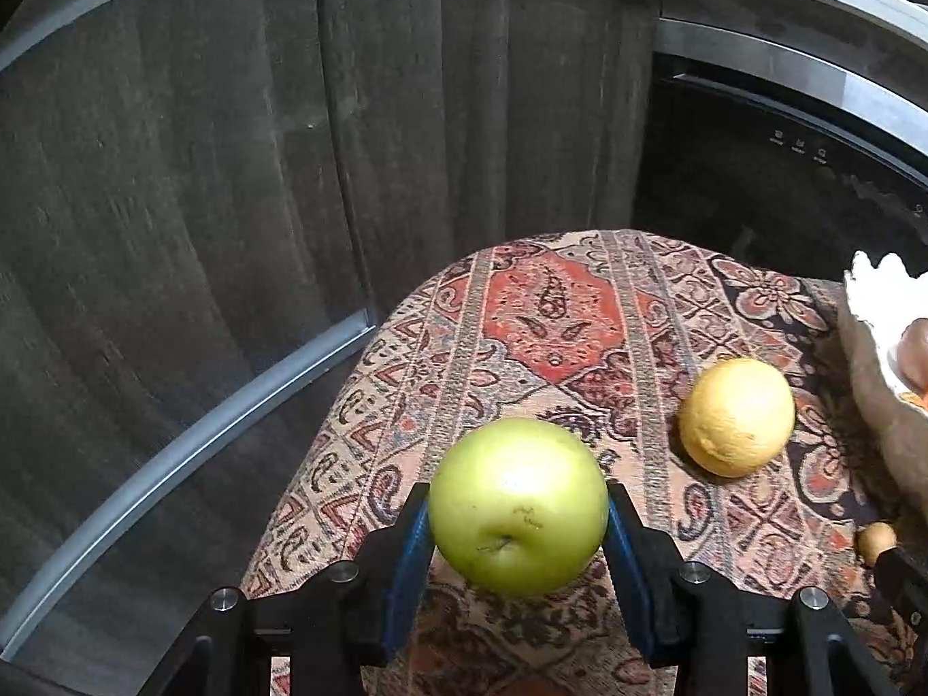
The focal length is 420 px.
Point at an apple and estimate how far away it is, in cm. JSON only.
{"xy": [516, 496], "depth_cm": 9.0}
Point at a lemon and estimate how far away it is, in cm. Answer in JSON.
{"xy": [735, 417], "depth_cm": 15.9}
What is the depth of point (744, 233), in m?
0.455
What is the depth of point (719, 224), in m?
0.472
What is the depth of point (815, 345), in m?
0.257
